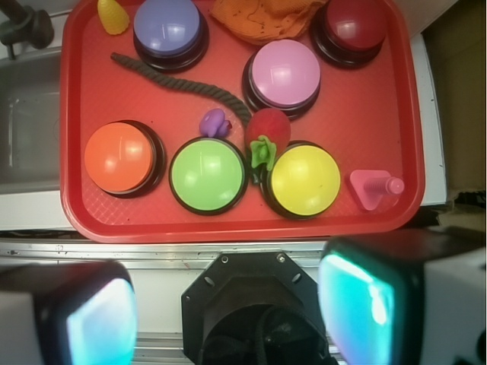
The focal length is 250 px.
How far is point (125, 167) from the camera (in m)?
0.251
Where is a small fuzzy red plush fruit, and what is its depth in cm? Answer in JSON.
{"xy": [268, 126], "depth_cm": 23.4}
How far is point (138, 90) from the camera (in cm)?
28.5
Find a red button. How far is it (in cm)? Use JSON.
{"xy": [355, 25], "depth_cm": 25.3}
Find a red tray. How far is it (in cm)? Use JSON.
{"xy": [229, 226], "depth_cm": 27.8}
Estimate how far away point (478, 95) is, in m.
0.249
